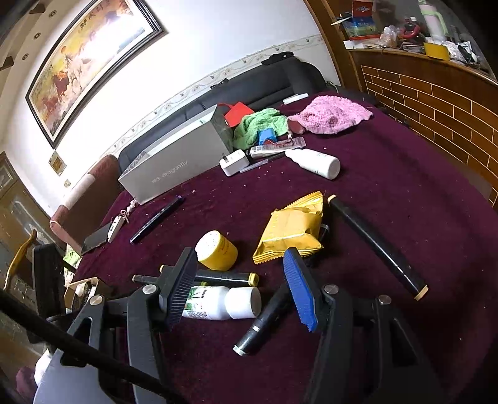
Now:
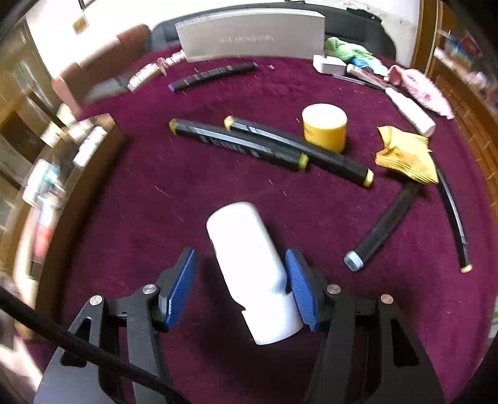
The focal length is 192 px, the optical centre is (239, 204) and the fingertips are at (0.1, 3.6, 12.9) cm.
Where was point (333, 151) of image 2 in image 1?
[223, 270]
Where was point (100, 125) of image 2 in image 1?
[94, 285]
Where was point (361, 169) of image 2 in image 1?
[244, 275]
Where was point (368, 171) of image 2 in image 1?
[250, 274]
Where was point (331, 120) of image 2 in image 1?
[210, 247]
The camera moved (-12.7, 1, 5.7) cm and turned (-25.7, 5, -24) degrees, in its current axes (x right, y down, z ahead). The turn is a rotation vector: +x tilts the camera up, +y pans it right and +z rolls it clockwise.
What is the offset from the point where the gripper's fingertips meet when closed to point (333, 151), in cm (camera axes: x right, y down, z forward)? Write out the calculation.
In image 1: (223, 270)
Lens distortion: too large to triangulate
Depth by eye: about 15.0 cm
Right of the camera: about 8.3 cm
Down from the camera: about -4.7 cm
Offset = (right, down, depth) - fingertips = (8.3, -4.7, 15.0) - (0.1, 3.6, 12.9) = (8.2, -8.3, 2.1) cm
Between the fingers? no
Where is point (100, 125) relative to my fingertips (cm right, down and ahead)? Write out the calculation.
In image 1: (94, 285)
Lens distortion: too large to triangulate
Depth by eye: about 19.2 cm
Right of the camera: about -18.7 cm
Down from the camera: about -10.7 cm
Offset = (right, down, depth) - fingertips = (-18.7, -10.7, 19.2) - (0.1, 3.6, 12.9) = (-18.8, -14.3, 6.3) cm
Between the fingers? no
